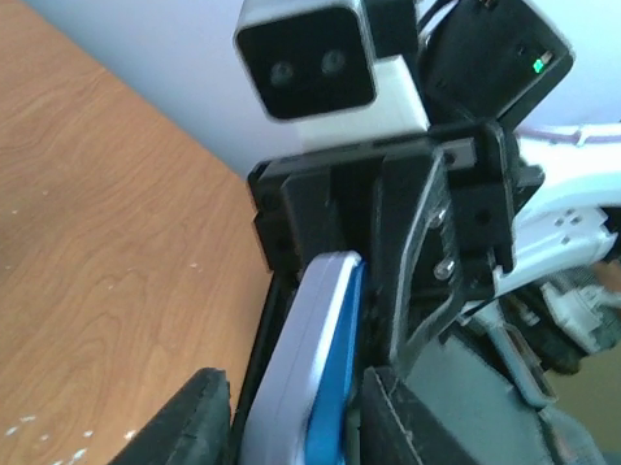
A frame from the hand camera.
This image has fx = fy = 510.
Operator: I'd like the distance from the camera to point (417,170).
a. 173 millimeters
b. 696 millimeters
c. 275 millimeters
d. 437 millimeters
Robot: a.
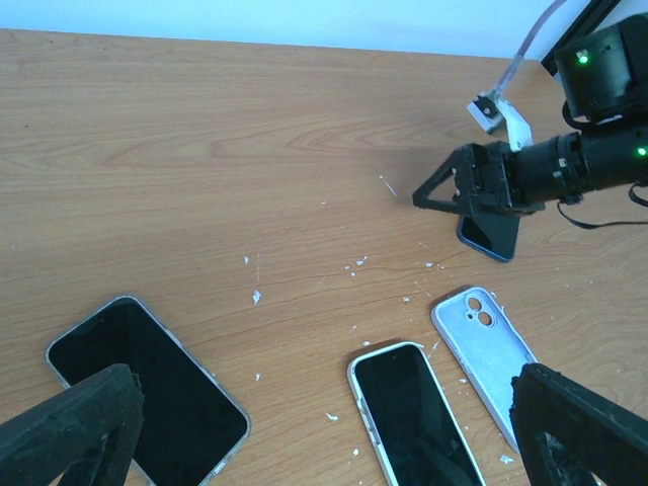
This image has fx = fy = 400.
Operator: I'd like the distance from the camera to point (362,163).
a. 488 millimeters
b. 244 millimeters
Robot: a.
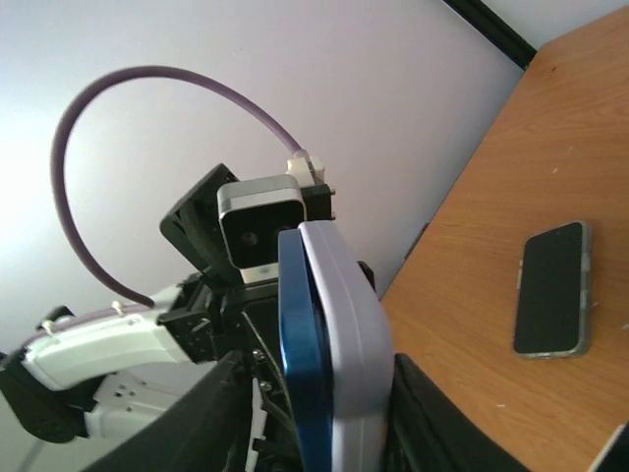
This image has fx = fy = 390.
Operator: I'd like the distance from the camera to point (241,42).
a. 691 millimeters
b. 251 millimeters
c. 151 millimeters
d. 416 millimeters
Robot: a.
